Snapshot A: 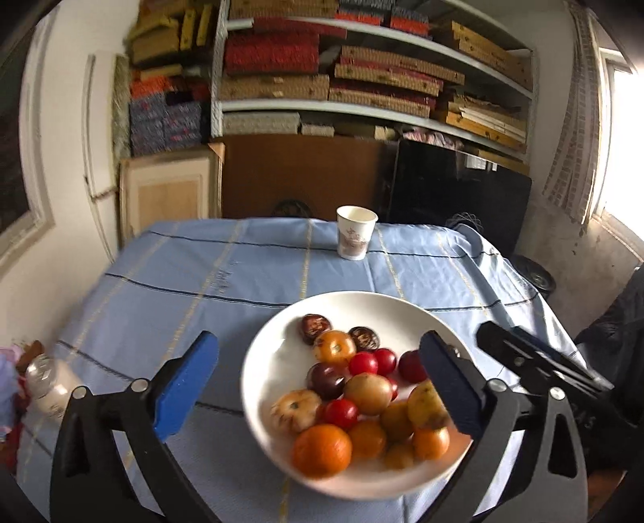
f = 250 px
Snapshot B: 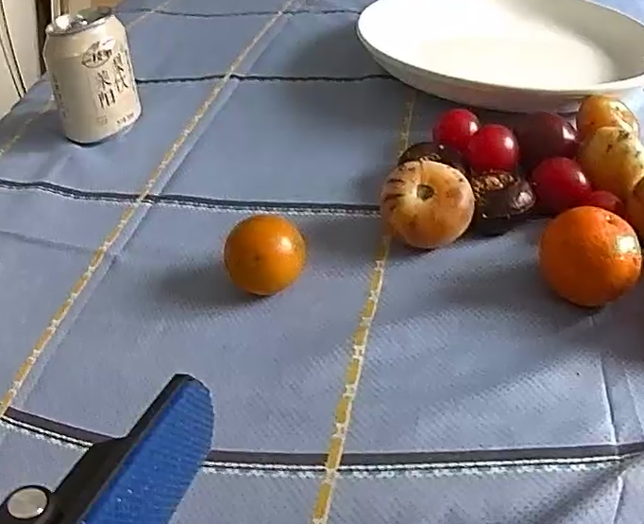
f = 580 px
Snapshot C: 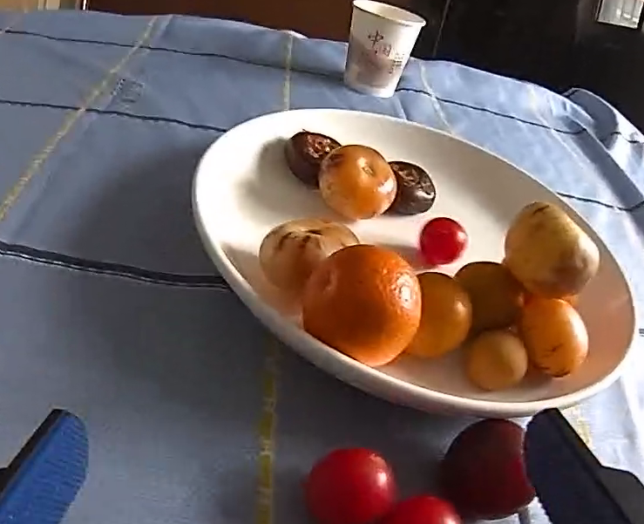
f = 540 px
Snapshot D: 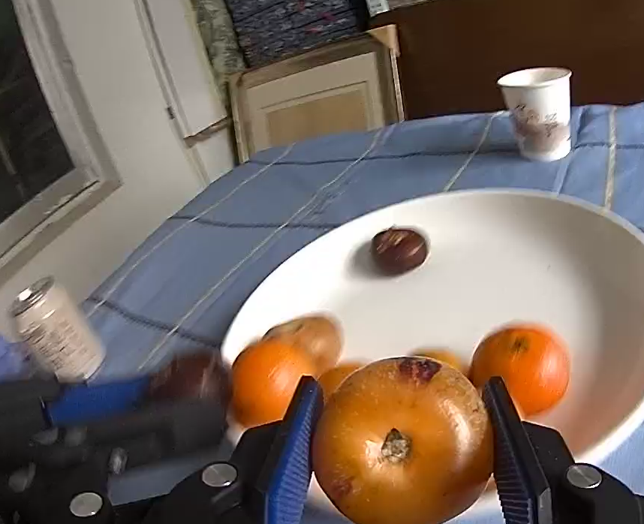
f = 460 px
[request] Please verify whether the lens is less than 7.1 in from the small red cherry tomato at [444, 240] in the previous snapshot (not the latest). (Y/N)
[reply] N
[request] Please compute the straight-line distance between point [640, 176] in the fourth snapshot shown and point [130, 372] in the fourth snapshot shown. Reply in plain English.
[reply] The direct distance between point [640, 176] in the fourth snapshot shown and point [130, 372] in the fourth snapshot shown works out to 18.9 in.
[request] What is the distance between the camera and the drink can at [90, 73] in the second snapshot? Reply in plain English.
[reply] The camera sees the drink can at [90, 73] in the second snapshot at a depth of 15.0 in.
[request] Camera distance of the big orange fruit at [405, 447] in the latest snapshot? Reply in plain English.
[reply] The distance between the lens and the big orange fruit at [405, 447] in the latest snapshot is 3.7 in.
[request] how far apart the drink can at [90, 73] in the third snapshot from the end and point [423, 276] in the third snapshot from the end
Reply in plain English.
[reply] The segment joining the drink can at [90, 73] in the third snapshot from the end and point [423, 276] in the third snapshot from the end has a length of 11.0 in.
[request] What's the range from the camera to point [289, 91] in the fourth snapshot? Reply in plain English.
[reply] Point [289, 91] in the fourth snapshot has a depth from the camera of 58.1 in.
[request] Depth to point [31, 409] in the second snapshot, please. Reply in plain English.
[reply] Point [31, 409] in the second snapshot sits 9.4 in from the camera.
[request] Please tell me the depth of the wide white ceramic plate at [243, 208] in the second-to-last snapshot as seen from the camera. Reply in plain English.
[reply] The wide white ceramic plate at [243, 208] in the second-to-last snapshot is at a depth of 11.5 in.
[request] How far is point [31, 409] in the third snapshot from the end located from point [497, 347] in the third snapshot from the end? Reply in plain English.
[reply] Measured in 3D, the distance from point [31, 409] in the third snapshot from the end to point [497, 347] in the third snapshot from the end is 8.3 in.
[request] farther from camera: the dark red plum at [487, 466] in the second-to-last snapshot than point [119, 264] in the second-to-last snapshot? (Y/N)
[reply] N
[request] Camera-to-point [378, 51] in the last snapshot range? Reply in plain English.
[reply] From the look of it, point [378, 51] in the last snapshot is 49.7 in from the camera.
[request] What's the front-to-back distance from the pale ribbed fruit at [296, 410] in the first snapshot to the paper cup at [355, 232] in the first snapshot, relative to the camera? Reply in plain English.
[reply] The additional distance from the camera to the paper cup at [355, 232] in the first snapshot, beyond the pale ribbed fruit at [296, 410] in the first snapshot, is 9.7 in.
